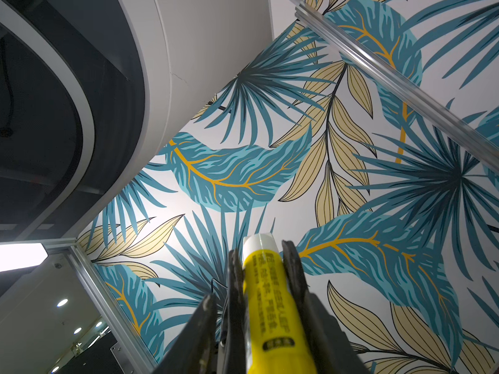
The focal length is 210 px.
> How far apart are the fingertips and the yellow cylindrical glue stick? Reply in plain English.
roughly 2.8 centimeters
